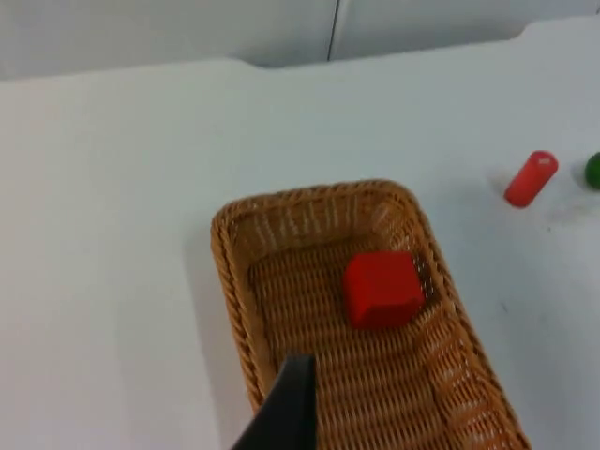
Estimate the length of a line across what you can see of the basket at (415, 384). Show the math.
Physical span ≈ 18.7 cm
Edges: (241, 360), (461, 304)
Apparent span = √((461 - 241)² + (360 - 304)²) = 227 px
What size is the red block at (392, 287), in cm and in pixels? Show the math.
Physical span ≈ 6.4 cm
Edges: (345, 293), (420, 285)
Apparent span = √((420 - 345)² + (293 - 285)²) = 75 px
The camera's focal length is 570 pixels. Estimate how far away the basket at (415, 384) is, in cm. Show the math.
Distance from the camera = focal length × physical span / apparent span = 570 × 18.7 / 227 = 47.0 cm
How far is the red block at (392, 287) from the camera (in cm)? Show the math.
Distance from the camera = focal length × physical span / apparent span = 570 × 6.4 / 75 = 48.6 cm
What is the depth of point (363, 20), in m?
0.701
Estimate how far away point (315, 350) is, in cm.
48.6
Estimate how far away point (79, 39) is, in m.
0.606
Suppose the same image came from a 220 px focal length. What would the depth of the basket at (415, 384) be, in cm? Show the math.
Distance from the camera = focal length × physical span / apparent span = 220 × 18.7 / 227 = 18.1 cm
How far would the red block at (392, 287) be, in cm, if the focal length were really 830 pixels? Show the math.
Distance from the camera = focal length × physical span / apparent span = 830 × 6.4 / 75 = 70.8 cm
